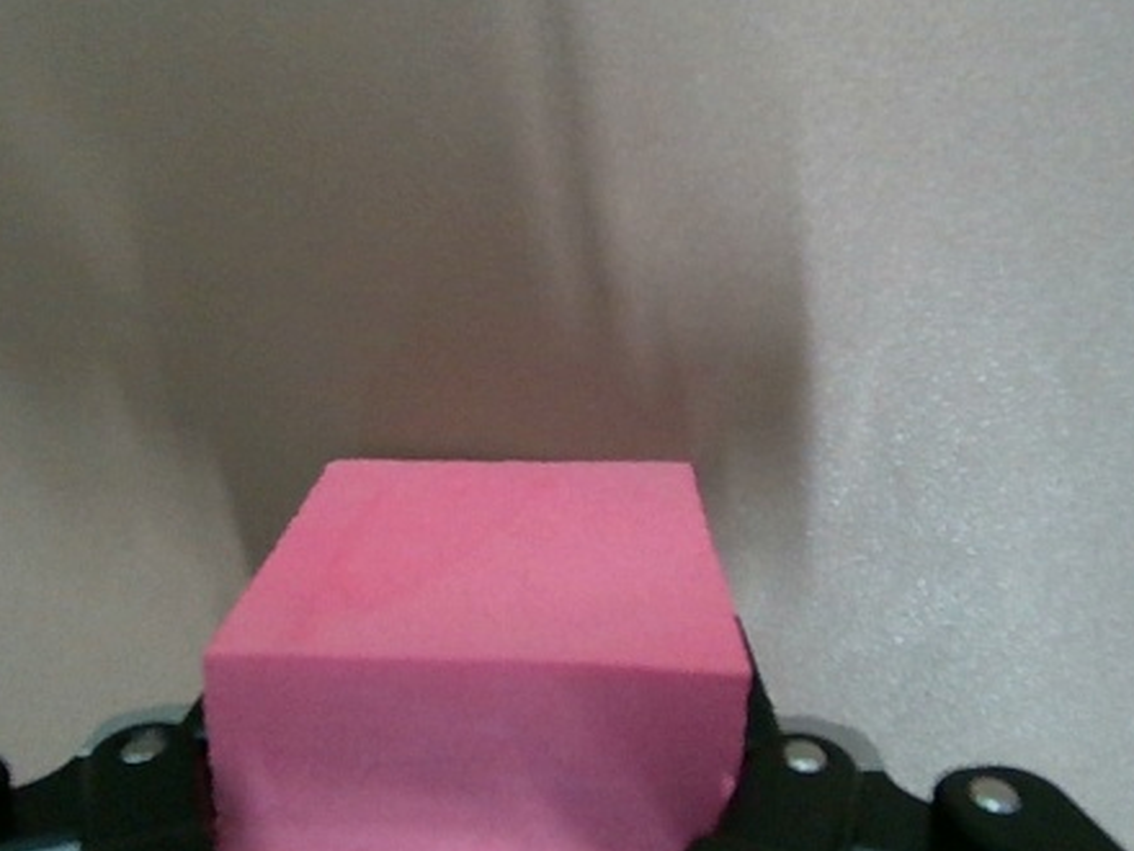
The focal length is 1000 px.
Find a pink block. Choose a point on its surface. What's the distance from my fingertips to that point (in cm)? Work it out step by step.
Where the fingertips would meet: at (499, 690), depth ~ 16.4 cm
Pink block: at (478, 676), depth ~ 10.7 cm
Forward = object depth - fingertip depth = 10.7 - 16.4 = -5.7 cm
Right of the fingertips ~ 0.1 cm
Down from the fingertips ~ -2.3 cm
Straight-line distance = sqrt(forward**2 + right**2 + down**2) = sqrt((-5.7)**2 + 0.1**2 + (-2.3)**2) = 6.1 cm
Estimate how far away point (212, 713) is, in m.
0.107
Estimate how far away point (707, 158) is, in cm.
15.0
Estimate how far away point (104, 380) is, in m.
0.169
